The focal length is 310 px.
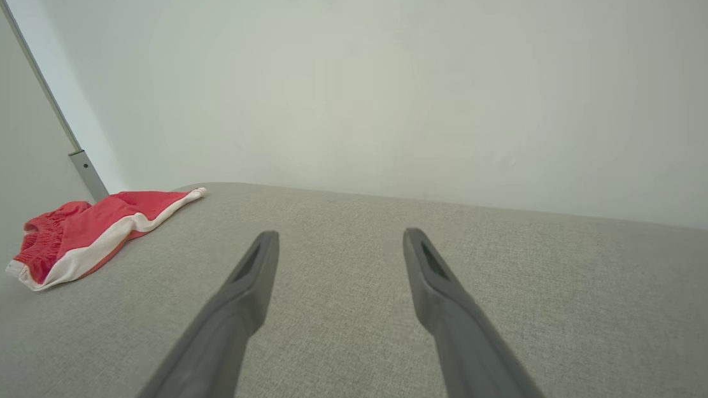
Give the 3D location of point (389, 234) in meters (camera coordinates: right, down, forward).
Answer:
(0.034, 0.035, 0.302)

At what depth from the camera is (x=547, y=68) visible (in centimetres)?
39.6

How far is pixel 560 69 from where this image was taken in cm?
39.1

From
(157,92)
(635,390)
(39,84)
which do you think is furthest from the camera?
(39,84)

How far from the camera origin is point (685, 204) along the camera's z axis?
1.240ft

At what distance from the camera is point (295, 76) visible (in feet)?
1.854

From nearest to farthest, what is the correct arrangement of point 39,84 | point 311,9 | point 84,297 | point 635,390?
point 635,390
point 84,297
point 311,9
point 39,84

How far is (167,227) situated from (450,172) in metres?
0.419

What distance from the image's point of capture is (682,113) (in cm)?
34.9

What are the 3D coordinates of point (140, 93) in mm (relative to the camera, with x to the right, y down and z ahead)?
(-534, -264, 787)

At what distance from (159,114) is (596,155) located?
0.901 meters

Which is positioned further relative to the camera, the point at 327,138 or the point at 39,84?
the point at 39,84

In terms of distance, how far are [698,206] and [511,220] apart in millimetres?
289

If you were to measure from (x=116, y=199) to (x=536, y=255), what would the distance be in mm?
523

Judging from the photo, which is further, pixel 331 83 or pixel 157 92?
pixel 157 92

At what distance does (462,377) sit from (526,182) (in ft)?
1.516

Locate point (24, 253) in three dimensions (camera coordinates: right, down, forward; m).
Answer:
(-0.357, 0.058, 0.314)

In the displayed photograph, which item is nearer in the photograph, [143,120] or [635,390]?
[635,390]

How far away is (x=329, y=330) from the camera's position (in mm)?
203

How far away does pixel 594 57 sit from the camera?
0.371 metres

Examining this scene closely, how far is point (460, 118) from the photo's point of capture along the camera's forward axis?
18.41 inches

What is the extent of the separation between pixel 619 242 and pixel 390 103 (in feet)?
1.170

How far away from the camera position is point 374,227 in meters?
0.320
